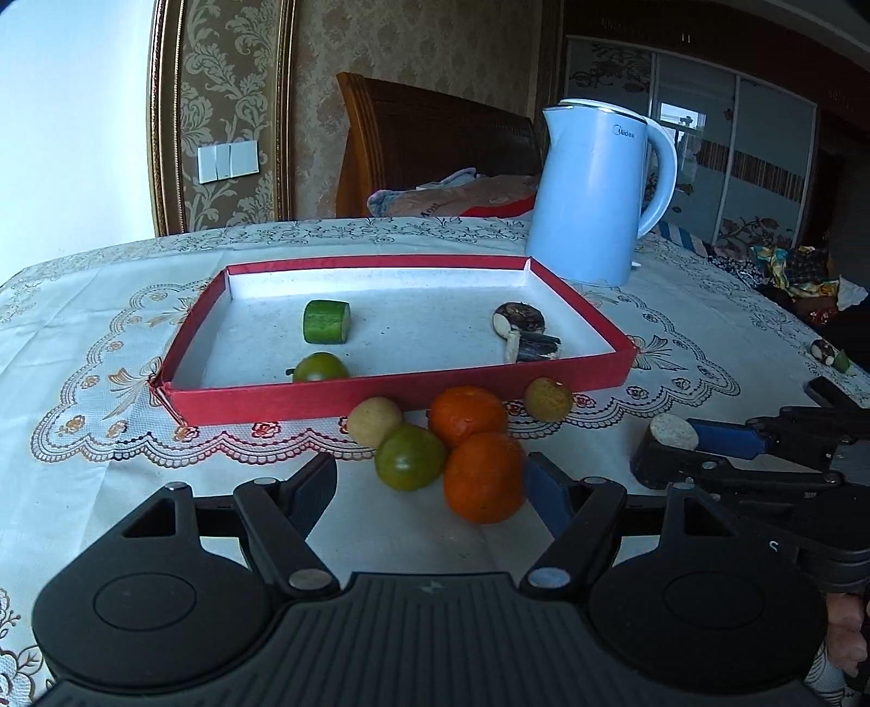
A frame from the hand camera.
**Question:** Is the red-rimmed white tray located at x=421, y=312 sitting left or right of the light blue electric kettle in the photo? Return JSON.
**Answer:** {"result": "left"}

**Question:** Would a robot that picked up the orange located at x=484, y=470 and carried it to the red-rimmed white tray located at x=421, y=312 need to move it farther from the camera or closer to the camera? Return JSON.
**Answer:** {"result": "farther"}

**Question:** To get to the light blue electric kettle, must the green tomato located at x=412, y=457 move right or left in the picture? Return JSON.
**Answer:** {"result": "right"}

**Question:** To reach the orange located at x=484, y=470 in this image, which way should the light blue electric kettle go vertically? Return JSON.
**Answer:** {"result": "down"}

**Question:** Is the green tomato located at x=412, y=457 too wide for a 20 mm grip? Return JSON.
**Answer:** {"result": true}

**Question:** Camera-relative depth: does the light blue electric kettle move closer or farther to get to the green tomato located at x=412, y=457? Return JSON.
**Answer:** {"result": "closer"}

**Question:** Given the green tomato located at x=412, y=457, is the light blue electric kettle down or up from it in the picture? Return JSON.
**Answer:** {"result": "up"}

